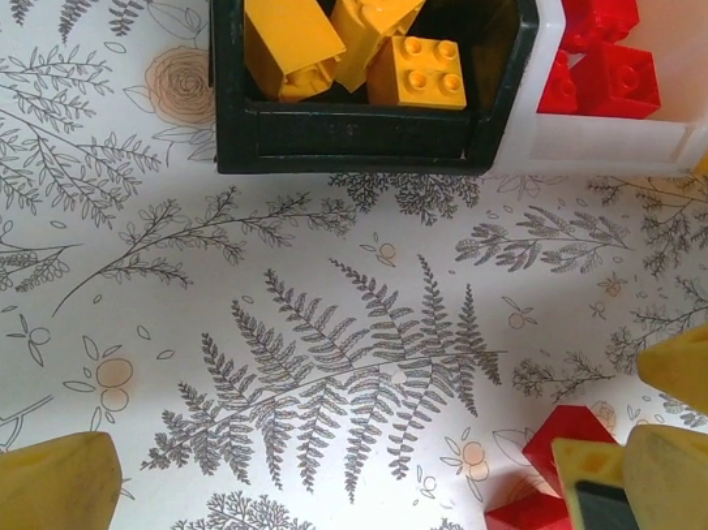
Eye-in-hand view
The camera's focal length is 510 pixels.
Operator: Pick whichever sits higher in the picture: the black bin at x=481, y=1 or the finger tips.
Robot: the black bin at x=481, y=1
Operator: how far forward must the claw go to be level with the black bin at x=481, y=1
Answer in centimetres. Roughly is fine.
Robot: 17 cm
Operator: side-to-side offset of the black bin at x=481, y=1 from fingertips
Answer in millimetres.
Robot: 49 mm to the right
